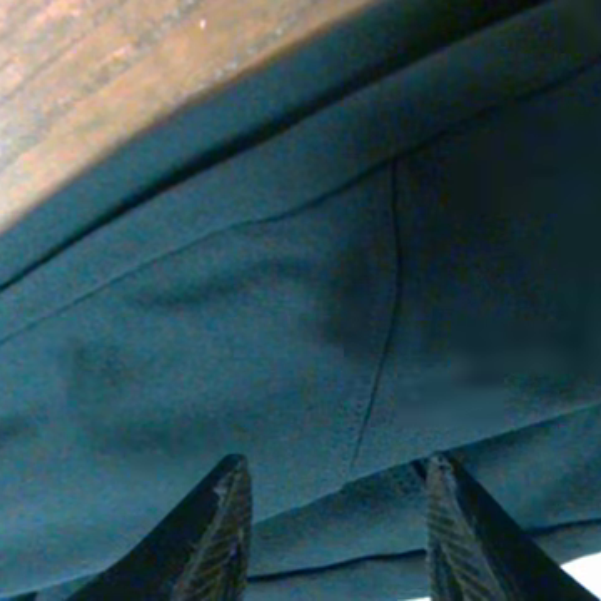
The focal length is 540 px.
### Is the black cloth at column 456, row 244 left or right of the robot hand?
right

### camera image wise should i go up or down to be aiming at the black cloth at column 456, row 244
up

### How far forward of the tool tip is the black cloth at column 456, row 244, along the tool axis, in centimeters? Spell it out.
four centimetres

